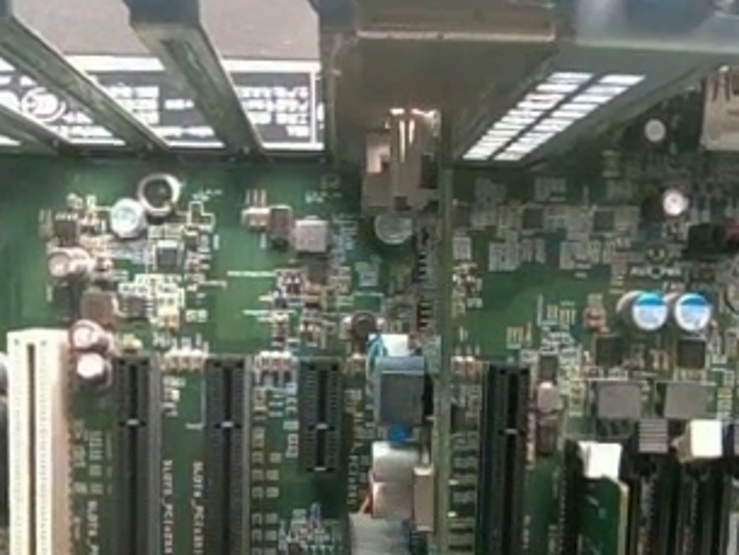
Measured point to point, pixel (250, 272) and the motherboard at (299, 275) are 11 millimeters apart.
The camera's distance to the motherboard at (299, 275) comes out to 213 millimeters.
A string stretched from pixel (611, 527) to pixel (100, 379) would measure 112 millimeters.
Pixel (250, 272) has a depth from the camera of 213 millimeters.
Relative to the camera, pixel (105, 304) sits at a depth of 210 millimeters.
From the viewpoint of this photo, pixel (192, 204) is 212 millimeters away.
